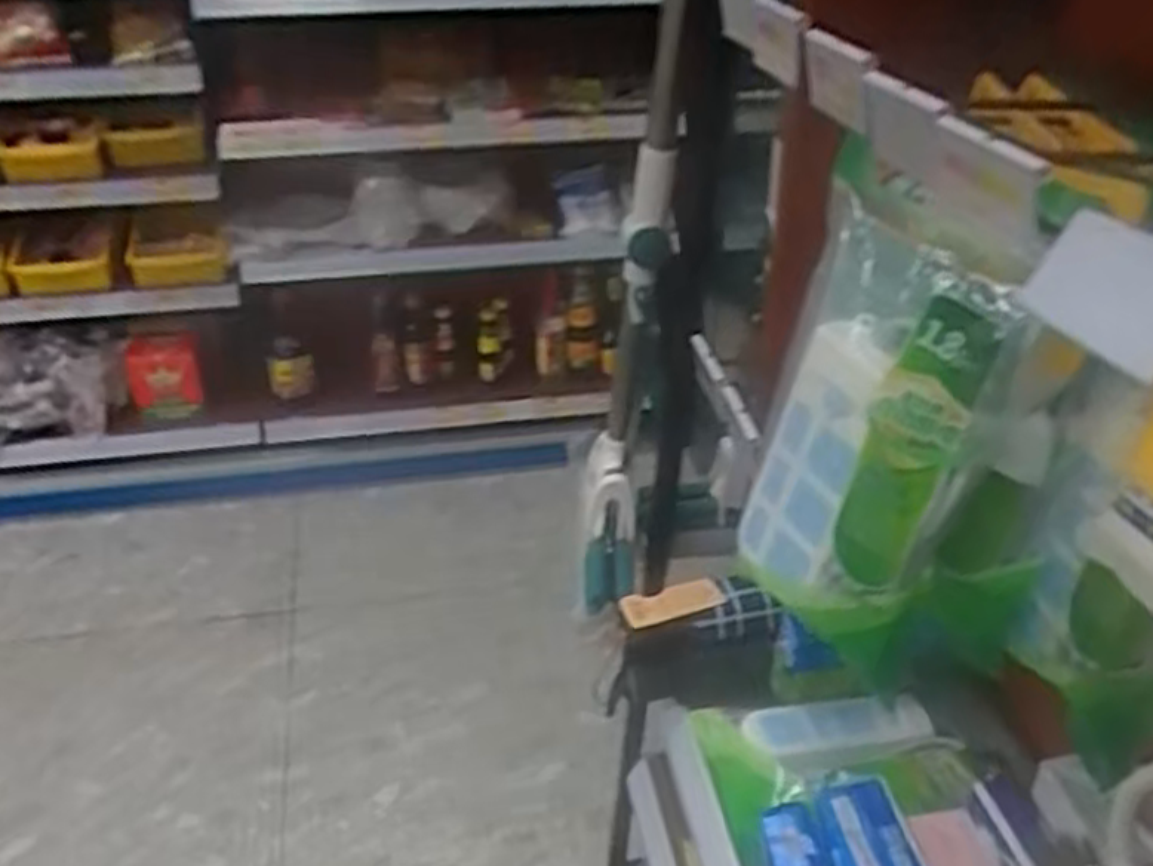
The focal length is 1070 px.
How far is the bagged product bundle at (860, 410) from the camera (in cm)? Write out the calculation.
Edges: (934, 244), (820, 628)
True span ≈ 23.4 cm
Span in the image = √((934 - 820)² + (628 - 244)²) = 401 px
Distance = focal length × true span / span in the image = 1070 × 23.4 / 401 = 62.4 cm
